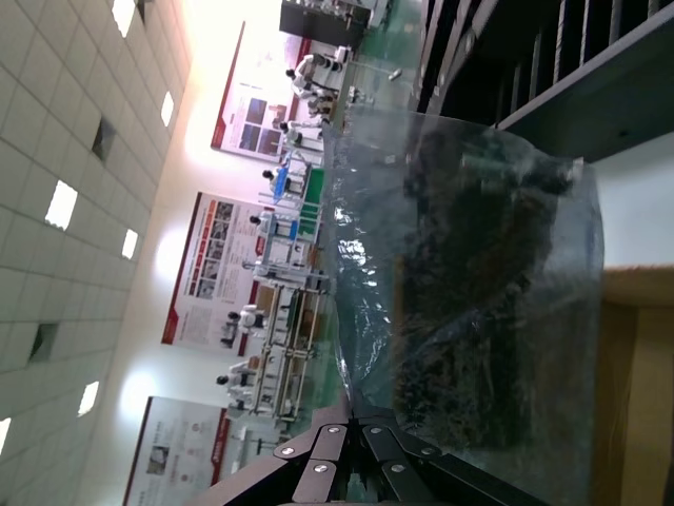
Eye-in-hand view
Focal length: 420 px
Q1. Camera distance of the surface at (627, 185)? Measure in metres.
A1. 0.496 metres

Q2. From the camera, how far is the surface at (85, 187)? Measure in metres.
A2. 5.355 metres

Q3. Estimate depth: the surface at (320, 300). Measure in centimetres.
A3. 646.9 centimetres

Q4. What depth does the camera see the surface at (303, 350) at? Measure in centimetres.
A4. 638.8 centimetres

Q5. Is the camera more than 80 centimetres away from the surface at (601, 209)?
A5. no

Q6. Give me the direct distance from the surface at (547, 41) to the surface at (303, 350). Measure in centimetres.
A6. 619.9 centimetres

